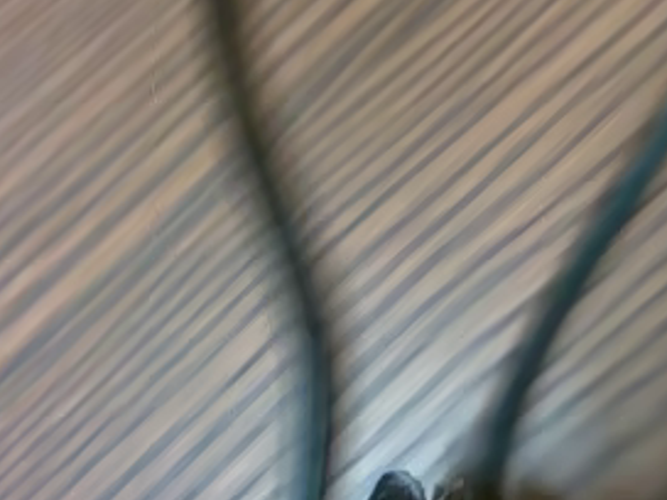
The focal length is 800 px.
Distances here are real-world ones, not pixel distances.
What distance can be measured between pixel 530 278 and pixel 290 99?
0.178ft

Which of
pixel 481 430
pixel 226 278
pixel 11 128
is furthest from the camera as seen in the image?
pixel 11 128

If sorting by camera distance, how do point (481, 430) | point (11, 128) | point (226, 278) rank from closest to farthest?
point (481, 430) → point (226, 278) → point (11, 128)

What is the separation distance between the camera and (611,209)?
11.9cm

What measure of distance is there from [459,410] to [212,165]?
62 mm

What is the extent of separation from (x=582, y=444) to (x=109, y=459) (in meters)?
0.074

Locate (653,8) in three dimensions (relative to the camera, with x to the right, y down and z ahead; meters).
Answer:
(0.054, -0.041, 0.127)

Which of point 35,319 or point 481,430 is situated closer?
point 481,430

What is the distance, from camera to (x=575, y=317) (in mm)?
116

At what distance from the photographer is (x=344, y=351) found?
0.126 meters

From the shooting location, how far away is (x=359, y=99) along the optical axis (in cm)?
13.9

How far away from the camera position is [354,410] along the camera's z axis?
12.3 centimetres

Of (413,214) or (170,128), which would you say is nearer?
(413,214)

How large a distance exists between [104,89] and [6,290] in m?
0.041

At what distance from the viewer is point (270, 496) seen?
12.3 centimetres

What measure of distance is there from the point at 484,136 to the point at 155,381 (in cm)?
6.7

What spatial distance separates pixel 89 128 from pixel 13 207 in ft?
0.064

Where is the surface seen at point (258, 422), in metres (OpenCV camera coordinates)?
(-0.011, 0.027, 0.127)

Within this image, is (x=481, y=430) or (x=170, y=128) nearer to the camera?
(x=481, y=430)

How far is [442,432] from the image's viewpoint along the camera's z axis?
0.386 ft

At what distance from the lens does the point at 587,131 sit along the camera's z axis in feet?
0.408

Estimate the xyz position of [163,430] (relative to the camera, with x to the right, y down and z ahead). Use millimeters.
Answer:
(-26, 28, 132)

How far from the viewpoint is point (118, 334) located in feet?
0.459
